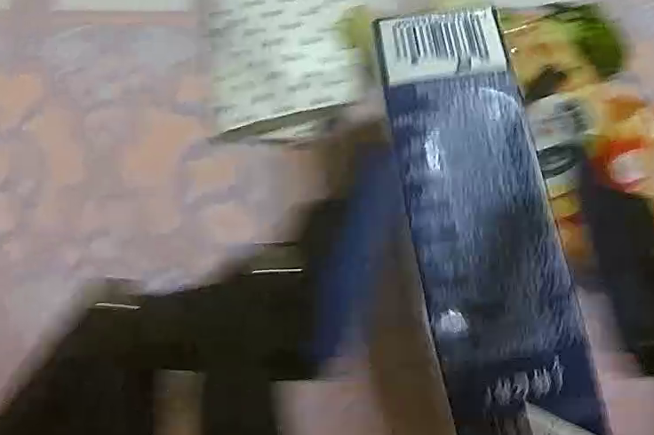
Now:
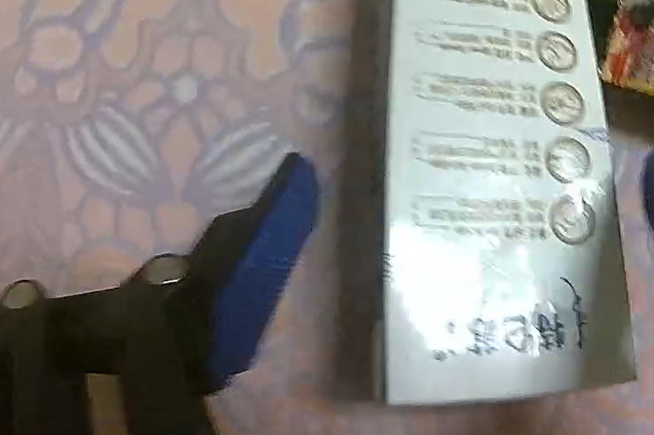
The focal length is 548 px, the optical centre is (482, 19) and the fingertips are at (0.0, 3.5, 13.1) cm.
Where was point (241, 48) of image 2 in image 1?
[144, 207]
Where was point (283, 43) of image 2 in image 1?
[176, 201]
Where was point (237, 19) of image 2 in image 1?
[139, 180]
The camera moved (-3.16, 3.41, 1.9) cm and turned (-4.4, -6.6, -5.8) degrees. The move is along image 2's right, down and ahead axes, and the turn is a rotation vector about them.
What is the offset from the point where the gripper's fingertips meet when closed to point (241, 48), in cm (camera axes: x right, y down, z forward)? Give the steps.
Same point in image 1: (144, 207)
Lens distortion: too large to triangulate
Estimated depth ≈ 15.8 cm
Right of the camera ≈ -7.5 cm
Down from the camera ≈ 0.9 cm
Offset = (right, down, depth) - fingertips = (-7.5, 0.9, 15.8) - (0.0, 3.5, 13.1) = (-7.5, -2.6, 2.7) cm
Between the fingers? no
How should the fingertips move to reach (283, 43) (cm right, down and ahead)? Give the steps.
Same point in image 1: (176, 201)
Lens distortion: too large to triangulate
Estimated depth ≈ 16.3 cm
Right of the camera ≈ -6.2 cm
Down from the camera ≈ 0.8 cm
Offset = (right, down, depth) - fingertips = (-6.2, 0.8, 16.3) - (0.0, 3.5, 13.1) = (-6.2, -2.7, 3.2) cm
Between the fingers? no
